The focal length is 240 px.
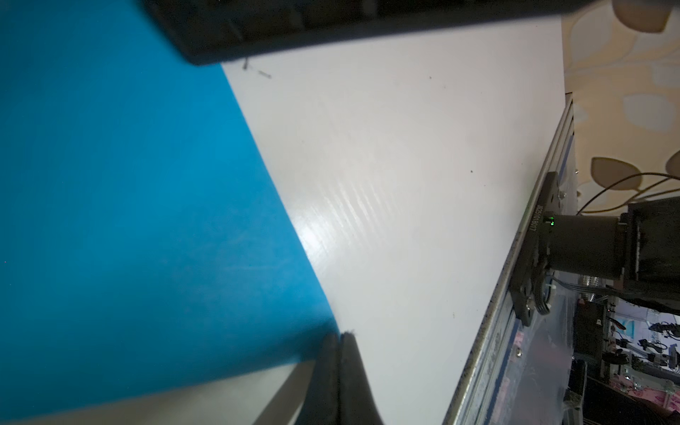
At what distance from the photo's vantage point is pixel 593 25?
0.371m

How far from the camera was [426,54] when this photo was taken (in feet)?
0.435

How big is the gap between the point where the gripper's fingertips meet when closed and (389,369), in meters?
0.050

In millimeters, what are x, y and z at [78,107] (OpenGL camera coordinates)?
(-58, 22, -53)

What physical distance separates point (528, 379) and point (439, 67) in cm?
37.2

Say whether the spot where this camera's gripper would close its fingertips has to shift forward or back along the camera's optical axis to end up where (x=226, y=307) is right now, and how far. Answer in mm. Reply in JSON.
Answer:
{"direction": "back", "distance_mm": 21}

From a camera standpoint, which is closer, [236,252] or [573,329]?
[236,252]

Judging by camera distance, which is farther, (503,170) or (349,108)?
(503,170)

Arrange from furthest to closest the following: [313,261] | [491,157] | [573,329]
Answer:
[573,329]
[491,157]
[313,261]

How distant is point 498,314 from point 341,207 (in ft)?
0.704

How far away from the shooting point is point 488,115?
0.629 ft

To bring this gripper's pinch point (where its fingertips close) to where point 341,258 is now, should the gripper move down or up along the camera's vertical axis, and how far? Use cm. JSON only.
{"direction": "up", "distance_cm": 3.1}

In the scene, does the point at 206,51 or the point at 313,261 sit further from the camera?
the point at 313,261

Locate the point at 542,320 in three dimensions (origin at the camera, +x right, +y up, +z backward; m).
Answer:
(0.287, -0.146, -0.333)

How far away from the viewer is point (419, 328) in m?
0.142

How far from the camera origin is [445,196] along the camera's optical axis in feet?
0.505

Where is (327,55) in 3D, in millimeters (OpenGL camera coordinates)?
(-4, 55, -90)

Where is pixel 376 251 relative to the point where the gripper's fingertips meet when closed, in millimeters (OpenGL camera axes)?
(18, 32, -19)

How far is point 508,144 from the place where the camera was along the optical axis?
22.3 centimetres

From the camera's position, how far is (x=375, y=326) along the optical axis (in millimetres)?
117

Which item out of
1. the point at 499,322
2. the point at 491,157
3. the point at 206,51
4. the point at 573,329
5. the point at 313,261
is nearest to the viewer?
the point at 206,51

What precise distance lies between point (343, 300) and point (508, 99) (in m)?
0.235

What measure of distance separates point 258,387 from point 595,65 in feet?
2.050

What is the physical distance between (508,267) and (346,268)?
0.711 ft

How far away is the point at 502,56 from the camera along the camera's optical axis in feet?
0.673

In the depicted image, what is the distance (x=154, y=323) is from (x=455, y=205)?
167 millimetres

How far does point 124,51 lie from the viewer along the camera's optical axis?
57 mm
